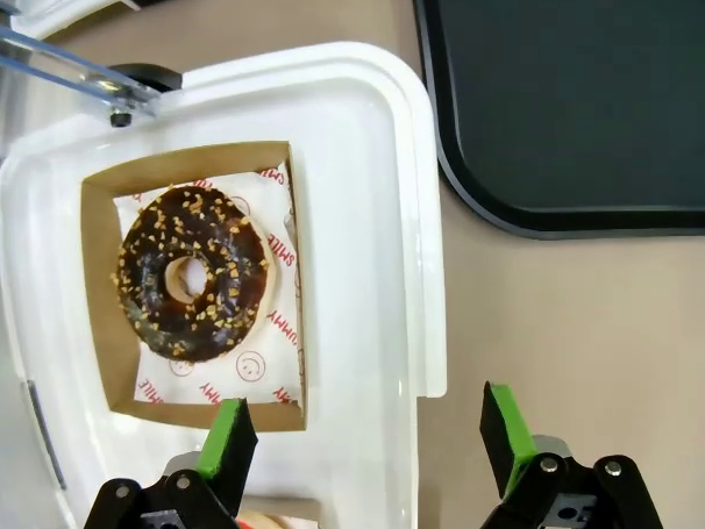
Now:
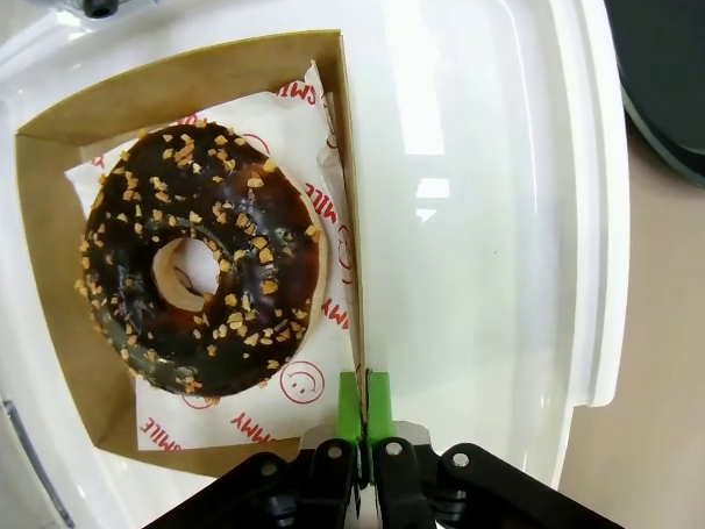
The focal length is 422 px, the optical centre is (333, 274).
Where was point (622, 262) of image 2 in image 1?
[438, 290]
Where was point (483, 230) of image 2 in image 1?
[350, 270]
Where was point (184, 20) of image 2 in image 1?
[173, 127]
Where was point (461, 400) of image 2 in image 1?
[342, 388]
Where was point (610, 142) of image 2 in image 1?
[426, 210]
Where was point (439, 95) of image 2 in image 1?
[323, 183]
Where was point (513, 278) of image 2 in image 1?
[372, 303]
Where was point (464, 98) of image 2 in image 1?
[339, 184]
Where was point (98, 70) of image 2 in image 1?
[117, 152]
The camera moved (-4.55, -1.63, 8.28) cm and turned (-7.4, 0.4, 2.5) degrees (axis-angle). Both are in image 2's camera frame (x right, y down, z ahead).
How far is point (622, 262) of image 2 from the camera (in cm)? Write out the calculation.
Match in image 1: (438, 290)
Lens distortion: too large to triangulate
Depth: about 11.4 cm
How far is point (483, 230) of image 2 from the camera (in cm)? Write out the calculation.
Match in image 1: (350, 270)
Lens distortion: small
Corrected for the turn = (350, 270) rotated by (7.4, -0.4, -2.5) degrees = (346, 214)
Parallax in x = 346 - 483 = -137 px
Pixels from centre = 346 - 333 = 13 px
Depth = (focal length * move right - pixels from centre * move ahead) / parallax = (422 * (-4.55) - 13 * 8.28) / (-137) = (-1920.1 - 107.64) / (-137) = -2027.74 / (-137) = 14.8 cm
